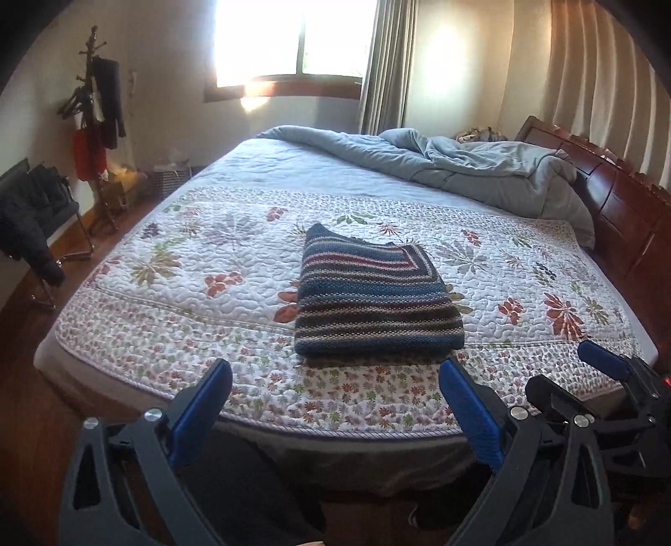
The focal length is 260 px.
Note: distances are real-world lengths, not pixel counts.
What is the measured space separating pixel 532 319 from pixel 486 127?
2200mm

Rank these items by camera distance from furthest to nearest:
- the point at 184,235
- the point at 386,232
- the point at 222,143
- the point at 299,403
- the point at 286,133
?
the point at 222,143
the point at 286,133
the point at 386,232
the point at 184,235
the point at 299,403

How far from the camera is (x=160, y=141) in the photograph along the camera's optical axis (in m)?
1.764

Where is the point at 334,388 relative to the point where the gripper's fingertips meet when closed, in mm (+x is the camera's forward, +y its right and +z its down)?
(206, -1, 108)

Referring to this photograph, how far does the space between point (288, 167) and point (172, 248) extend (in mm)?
769

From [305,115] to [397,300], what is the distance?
2.067 metres

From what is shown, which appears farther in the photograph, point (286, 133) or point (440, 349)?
point (286, 133)

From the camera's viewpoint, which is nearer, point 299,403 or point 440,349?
point 299,403

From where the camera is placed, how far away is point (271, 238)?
0.597m

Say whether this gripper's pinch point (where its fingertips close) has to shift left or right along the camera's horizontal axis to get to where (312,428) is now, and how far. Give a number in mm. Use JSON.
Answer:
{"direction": "left", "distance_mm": 30}

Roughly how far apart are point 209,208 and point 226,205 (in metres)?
0.055

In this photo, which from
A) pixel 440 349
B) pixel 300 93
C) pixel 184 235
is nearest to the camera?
pixel 440 349

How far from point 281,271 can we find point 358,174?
819 millimetres

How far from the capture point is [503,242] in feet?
2.363

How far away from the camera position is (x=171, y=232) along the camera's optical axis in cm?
58.7

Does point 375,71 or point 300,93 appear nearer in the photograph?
point 375,71

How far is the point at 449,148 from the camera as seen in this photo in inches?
43.32

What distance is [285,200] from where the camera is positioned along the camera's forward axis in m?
0.813

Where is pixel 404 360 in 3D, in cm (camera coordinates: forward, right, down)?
(38.6, 10.9, 11.8)

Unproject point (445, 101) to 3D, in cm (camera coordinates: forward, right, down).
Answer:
(163.2, 93.3, -156.0)

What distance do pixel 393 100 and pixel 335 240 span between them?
179.2 cm

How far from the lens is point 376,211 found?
80.8 centimetres

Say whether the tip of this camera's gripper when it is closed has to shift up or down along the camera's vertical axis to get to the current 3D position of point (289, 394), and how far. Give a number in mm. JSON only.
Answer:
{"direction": "down", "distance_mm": 112}

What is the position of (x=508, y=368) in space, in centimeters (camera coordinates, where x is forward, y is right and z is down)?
(37.0, 31.2, 15.1)

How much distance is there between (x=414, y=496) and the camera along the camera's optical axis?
1.536ft

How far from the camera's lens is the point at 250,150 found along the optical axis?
4.135 feet

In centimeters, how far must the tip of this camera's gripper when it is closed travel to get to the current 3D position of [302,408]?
22.3
